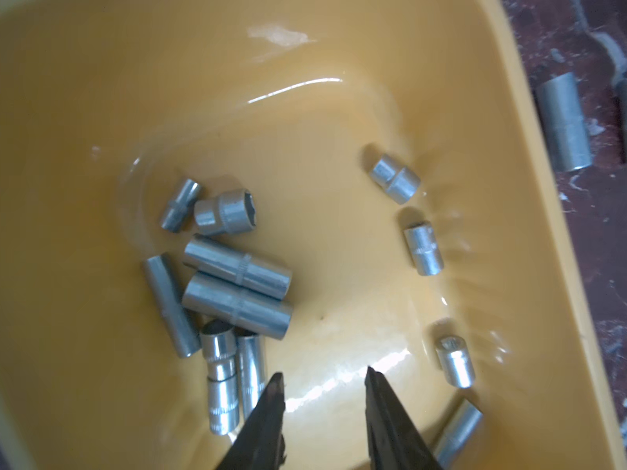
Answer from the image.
From the lens, the yellow storage box at 73,102 is about 8.9 centimetres away.
From the lens, the spot at 191,32 is about 8.7 centimetres away.
From the lens, the spot at 534,367 is about 10.1 centimetres away.
From the lens, the spot at 151,271 is about 12.1 centimetres away.
